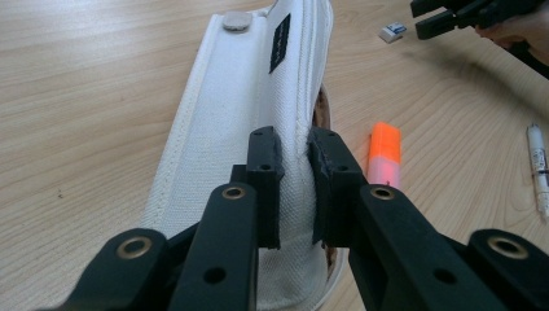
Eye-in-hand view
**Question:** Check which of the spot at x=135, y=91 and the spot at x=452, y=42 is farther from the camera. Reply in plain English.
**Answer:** The farther one is the spot at x=452, y=42.

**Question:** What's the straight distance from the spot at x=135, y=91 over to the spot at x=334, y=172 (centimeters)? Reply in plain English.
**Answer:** roughly 18.5 cm

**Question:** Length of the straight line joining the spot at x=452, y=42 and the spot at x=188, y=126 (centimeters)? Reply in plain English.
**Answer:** I'd say 42.9 cm.

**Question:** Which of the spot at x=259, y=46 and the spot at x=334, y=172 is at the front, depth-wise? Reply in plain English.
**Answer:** The spot at x=334, y=172 sits closer.

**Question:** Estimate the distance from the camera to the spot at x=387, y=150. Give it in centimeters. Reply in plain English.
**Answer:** 22.7 cm, roughly.

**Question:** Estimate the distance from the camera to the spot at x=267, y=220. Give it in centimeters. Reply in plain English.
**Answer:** Around 8.6 cm.

